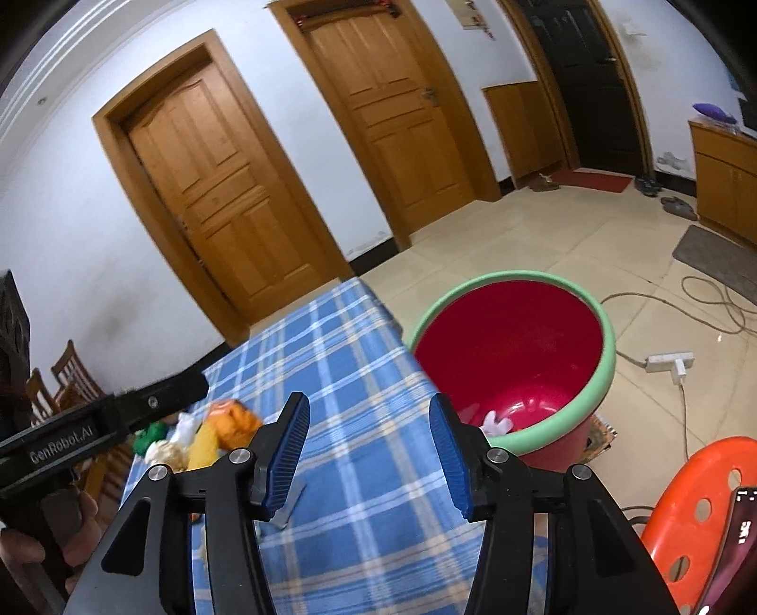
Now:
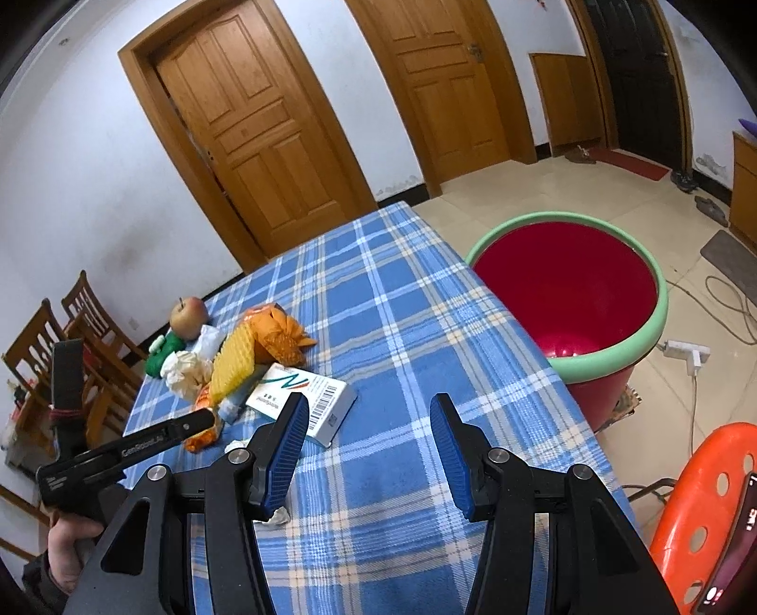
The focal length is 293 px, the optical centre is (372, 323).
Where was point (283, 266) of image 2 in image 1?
[248, 351]
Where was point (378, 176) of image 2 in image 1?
[347, 236]
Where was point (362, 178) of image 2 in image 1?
[332, 240]
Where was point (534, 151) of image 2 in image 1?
[497, 187]
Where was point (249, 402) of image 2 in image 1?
hidden
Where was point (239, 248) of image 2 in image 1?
[219, 316]
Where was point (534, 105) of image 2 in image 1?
[493, 141]
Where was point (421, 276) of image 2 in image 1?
[363, 364]
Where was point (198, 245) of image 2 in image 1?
[179, 315]
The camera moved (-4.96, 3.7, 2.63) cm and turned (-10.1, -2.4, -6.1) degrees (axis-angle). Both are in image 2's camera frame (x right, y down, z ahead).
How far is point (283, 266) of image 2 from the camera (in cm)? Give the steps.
Same point in image 1: (248, 351)
Lens distortion: too large to triangulate
Depth ≈ 47.3 cm
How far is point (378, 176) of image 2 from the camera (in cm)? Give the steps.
Same point in image 1: (347, 236)
Lens distortion: too large to triangulate
Depth ≈ 166.6 cm
